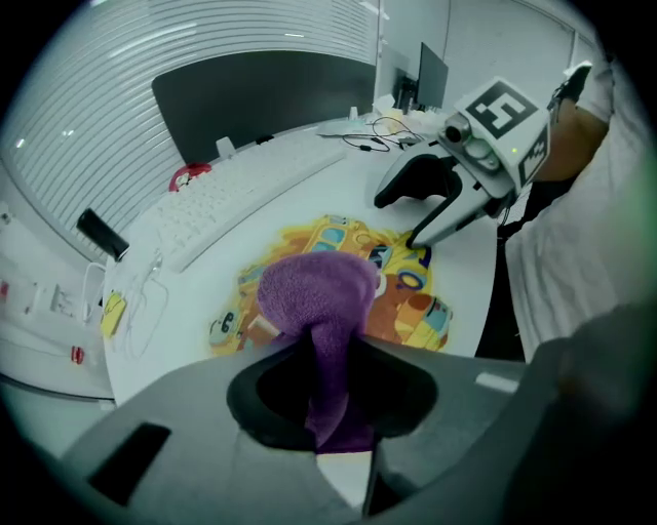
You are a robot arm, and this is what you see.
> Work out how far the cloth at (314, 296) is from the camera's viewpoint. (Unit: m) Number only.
0.094
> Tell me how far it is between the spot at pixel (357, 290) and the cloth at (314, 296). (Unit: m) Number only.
0.031
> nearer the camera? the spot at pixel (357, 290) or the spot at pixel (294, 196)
spot at pixel (357, 290)
